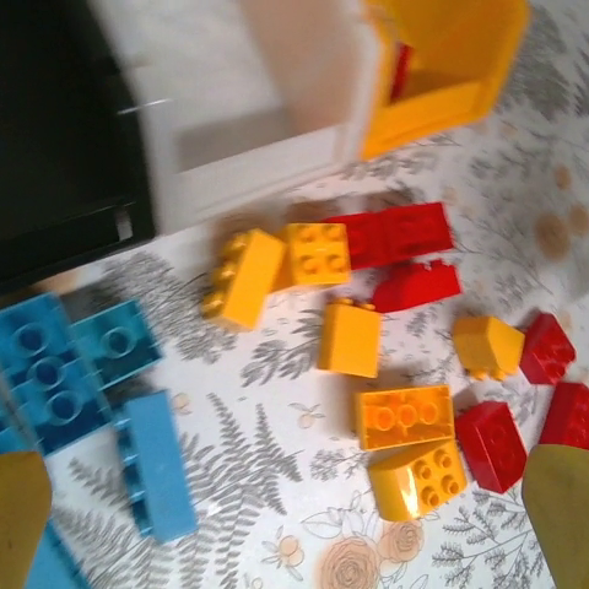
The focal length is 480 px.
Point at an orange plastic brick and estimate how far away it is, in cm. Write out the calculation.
Location: (393, 417)
Edge pixels: (401, 389), (406, 444)
Size in the image = sqrt((406 - 401)^2 + (444 - 389)^2) = 55 px
Real size: about 3.1 cm
Depth = focal length * real size / size in the image = 480 * 3.1 / 55 = 27.1 cm
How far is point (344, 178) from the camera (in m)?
0.304
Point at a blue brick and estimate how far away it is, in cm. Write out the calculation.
Location: (115, 338)
Edge pixels: (102, 312), (132, 375)
Size in the image = sqrt((132 - 102)^2 + (375 - 312)^2) = 70 px
Real size: about 3.2 cm
Depth = focal length * real size / size in the image = 480 * 3.2 / 70 = 21.9 cm
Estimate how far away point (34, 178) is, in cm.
22.5
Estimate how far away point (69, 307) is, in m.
0.229
